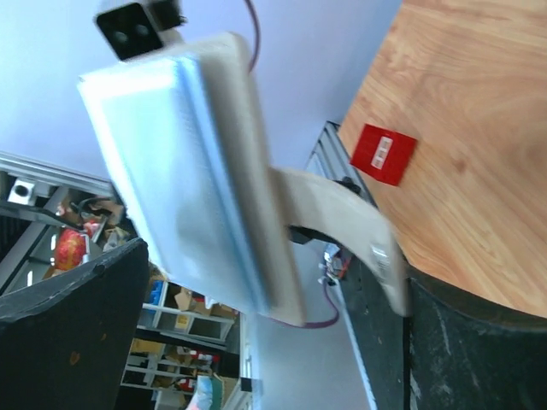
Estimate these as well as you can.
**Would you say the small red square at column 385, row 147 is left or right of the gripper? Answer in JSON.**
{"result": "right"}

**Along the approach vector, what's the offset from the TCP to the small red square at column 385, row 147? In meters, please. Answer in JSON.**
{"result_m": 0.268}

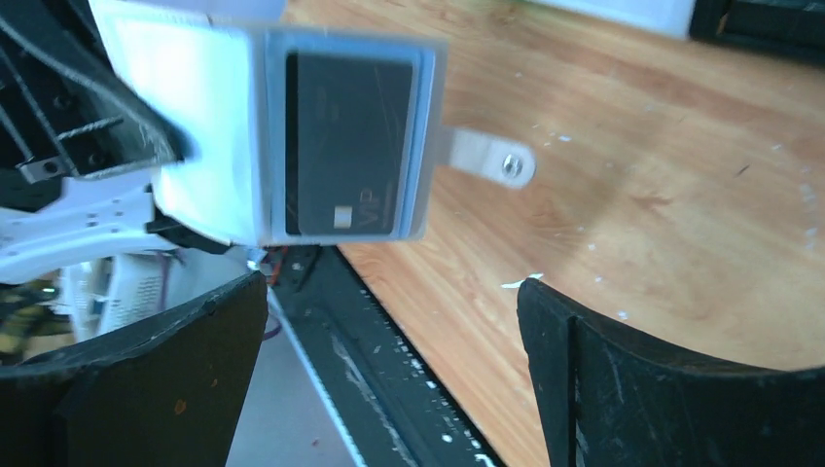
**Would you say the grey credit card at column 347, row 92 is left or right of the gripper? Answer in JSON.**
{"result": "left"}

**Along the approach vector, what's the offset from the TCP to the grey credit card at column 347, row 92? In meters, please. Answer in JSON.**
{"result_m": 0.072}

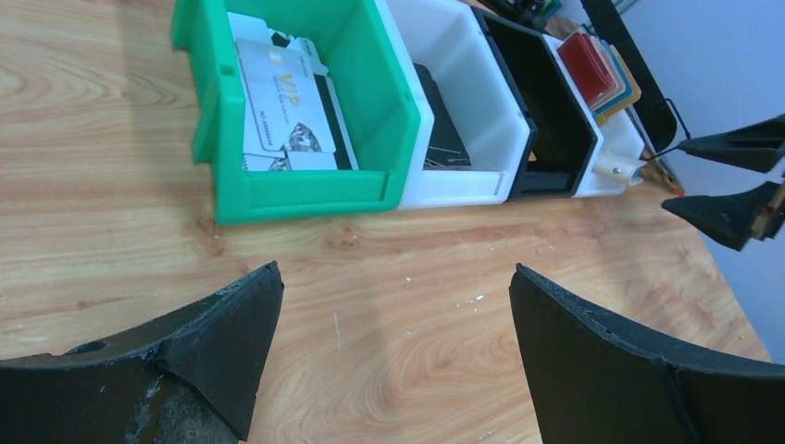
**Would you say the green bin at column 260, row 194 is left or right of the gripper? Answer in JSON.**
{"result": "left"}

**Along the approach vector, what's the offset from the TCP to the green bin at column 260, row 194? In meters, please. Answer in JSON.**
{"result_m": 0.068}

